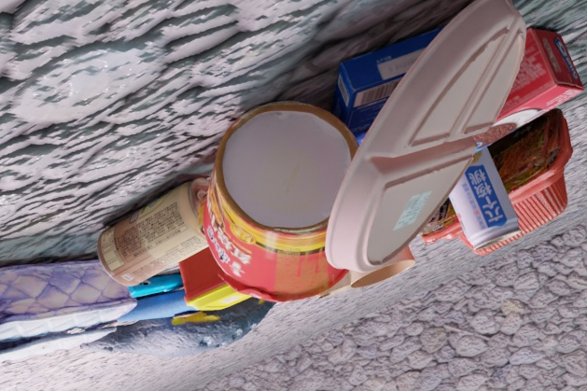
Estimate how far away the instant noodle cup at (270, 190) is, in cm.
65.9
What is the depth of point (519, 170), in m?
0.927
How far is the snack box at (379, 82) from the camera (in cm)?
67.6
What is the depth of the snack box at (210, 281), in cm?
94.3
